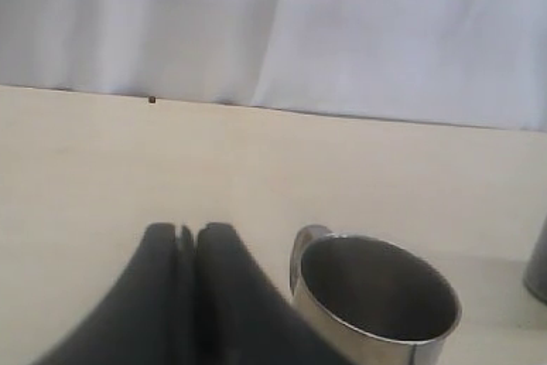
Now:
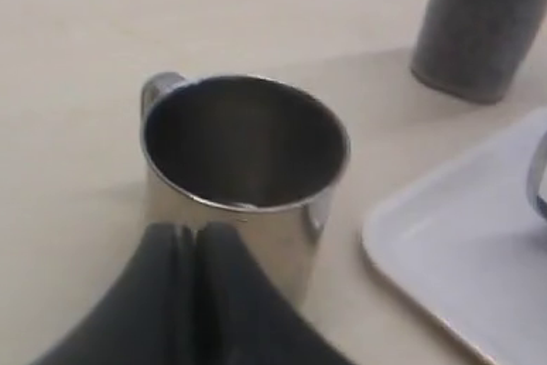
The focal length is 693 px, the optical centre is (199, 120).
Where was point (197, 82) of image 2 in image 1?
[344, 236]
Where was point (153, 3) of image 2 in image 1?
[303, 174]
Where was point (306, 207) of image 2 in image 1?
[413, 350]
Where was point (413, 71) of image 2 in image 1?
[525, 282]
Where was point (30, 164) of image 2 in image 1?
hidden
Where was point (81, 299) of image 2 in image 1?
out of view
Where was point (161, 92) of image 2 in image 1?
[314, 237]
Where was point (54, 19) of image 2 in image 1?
[222, 169]
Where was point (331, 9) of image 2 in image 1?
[457, 212]
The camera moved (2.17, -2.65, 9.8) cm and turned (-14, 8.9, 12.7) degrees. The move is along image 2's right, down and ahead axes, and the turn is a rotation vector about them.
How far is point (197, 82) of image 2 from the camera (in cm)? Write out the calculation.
Same point in image 1: (344, 236)
Lens distortion: small
With the camera's turn undone = (344, 236) rotated by (14, -8.9, -12.7) degrees = (237, 44)
Disparity in x = 237 - 197 = 40 px
Pixels from centre = 237 - 199 = 38 px
Depth = (focal length * move right - pixels from centre * move ahead) / disparity = (693 * 2.17 - 38 * 9.8) / 40 = (1503.81 - 372.4) / 40 = 1131.41 / 40 = 28.3 cm
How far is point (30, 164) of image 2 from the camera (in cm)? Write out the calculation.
Same point in image 1: hidden, so can't triangulate
Estimated depth ~ 36.6 cm
